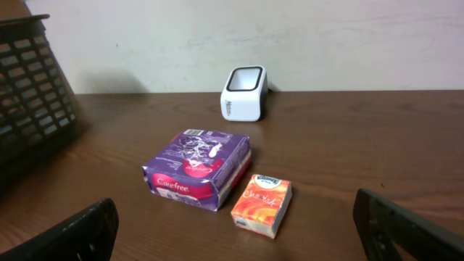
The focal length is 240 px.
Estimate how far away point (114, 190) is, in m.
0.39
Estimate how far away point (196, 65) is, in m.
0.68
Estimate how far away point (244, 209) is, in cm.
27.6
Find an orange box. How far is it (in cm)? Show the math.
Pixel: (258, 211)
Endpoints: (251, 229), (271, 177)
Span in pixels = √((271 − 251)² + (229 − 177)²) = 56 px
Real span ≈ 6.9 cm
Distance = focal length × real span ÷ span in pixels = 240 × 6.9 ÷ 56 = 29.6 cm
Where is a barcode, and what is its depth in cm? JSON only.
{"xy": [191, 131], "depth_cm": 39.8}
